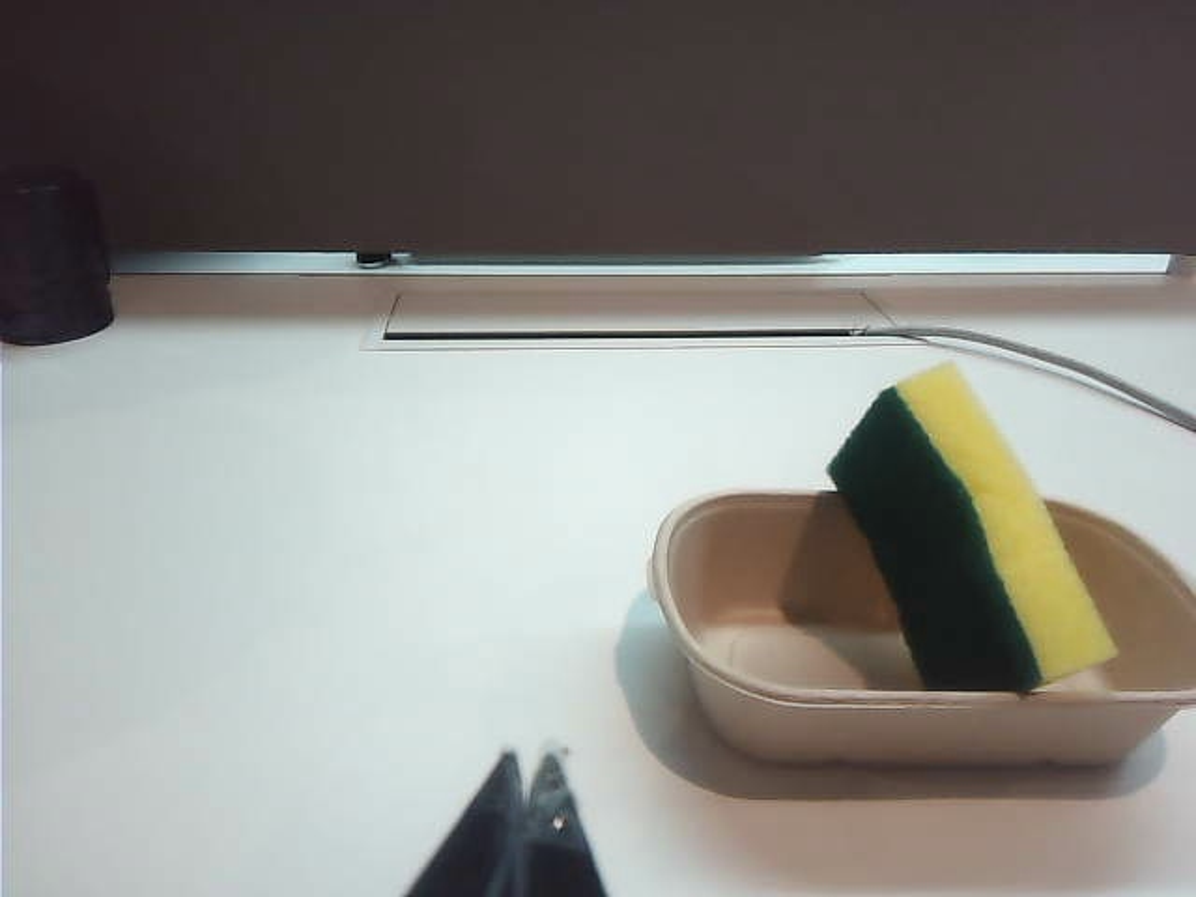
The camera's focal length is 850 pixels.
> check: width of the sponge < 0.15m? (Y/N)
Y
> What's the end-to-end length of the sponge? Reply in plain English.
The estimate for the length of the sponge is 0.102m.
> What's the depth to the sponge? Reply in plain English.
The camera sees the sponge at a depth of 0.254m.
